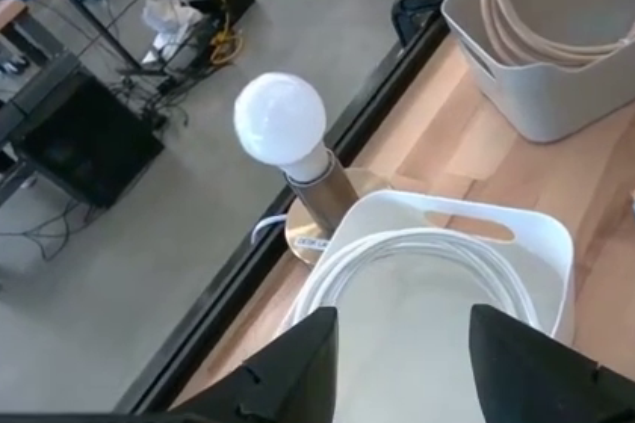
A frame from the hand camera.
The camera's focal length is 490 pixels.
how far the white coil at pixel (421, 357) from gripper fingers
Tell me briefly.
approx 217 mm
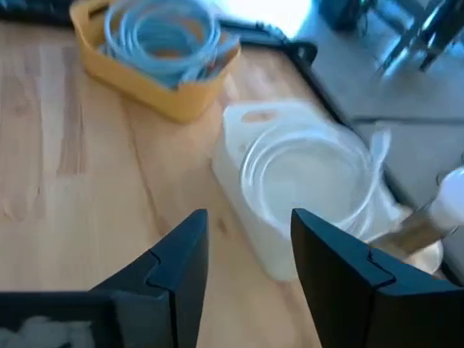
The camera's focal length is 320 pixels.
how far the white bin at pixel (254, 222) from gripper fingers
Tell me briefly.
approx 226 mm
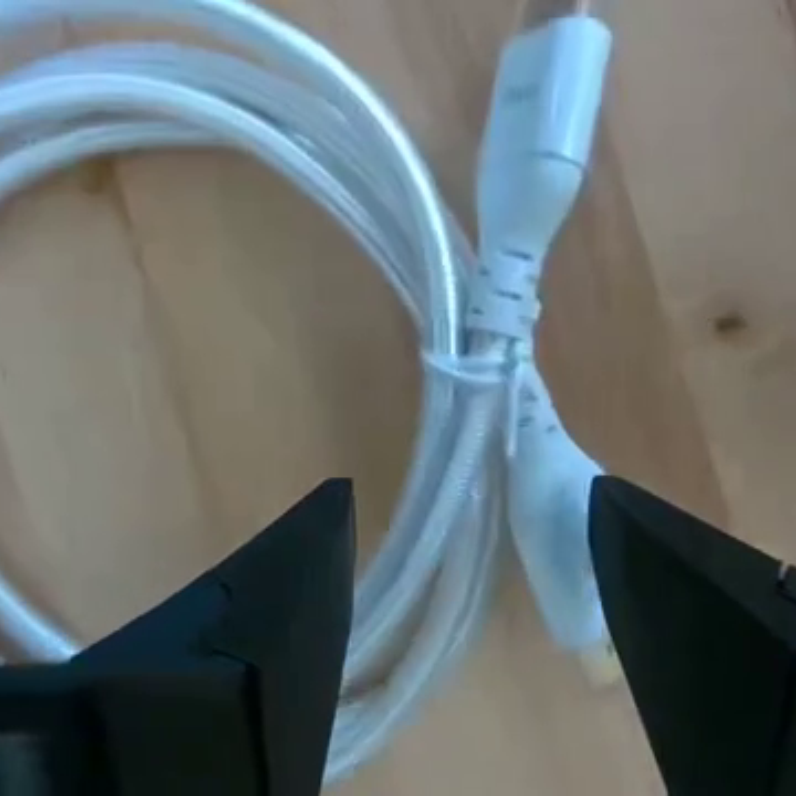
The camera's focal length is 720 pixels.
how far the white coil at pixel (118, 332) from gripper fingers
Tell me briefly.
approx 84 mm
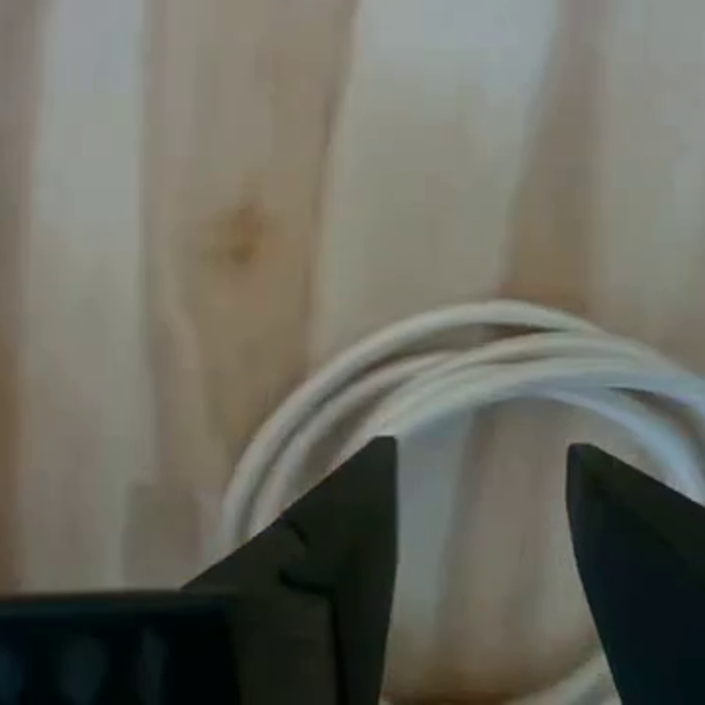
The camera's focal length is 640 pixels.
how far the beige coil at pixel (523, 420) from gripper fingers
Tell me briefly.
approx 63 mm
